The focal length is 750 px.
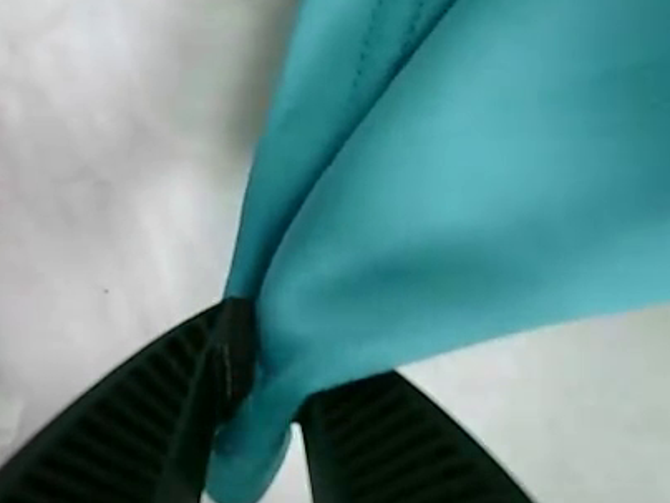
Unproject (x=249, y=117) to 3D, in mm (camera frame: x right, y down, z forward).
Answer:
(-19, -30, 163)

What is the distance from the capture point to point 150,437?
9.7 cm

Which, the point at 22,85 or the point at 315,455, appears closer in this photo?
the point at 315,455

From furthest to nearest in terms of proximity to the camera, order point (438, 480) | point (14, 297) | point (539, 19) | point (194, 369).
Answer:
point (14, 297), point (539, 19), point (194, 369), point (438, 480)

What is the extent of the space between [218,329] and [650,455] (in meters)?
0.127

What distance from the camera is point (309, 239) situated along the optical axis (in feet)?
0.443

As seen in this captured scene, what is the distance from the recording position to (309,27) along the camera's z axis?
0.143 meters

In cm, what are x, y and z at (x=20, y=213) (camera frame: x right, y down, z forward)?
(-7.3, -0.9, 17.1)

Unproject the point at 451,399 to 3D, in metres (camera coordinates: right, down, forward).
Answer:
(0.029, 0.037, 0.190)

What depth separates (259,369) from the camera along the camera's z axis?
5.04 inches

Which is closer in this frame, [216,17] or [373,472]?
[373,472]

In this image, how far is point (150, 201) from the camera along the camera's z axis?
0.170 meters

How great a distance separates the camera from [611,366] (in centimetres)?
18.6

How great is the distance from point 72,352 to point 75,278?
2.1cm

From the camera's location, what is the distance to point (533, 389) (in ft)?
0.620

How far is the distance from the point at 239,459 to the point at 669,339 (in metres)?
0.111

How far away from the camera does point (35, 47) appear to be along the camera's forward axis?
0.157 meters

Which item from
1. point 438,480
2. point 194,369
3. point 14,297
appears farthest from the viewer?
point 14,297

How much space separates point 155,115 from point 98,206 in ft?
0.085

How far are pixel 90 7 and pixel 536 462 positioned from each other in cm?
15.3

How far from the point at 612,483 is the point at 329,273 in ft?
0.366

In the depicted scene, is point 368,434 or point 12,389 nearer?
point 368,434

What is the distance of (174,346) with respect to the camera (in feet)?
0.387
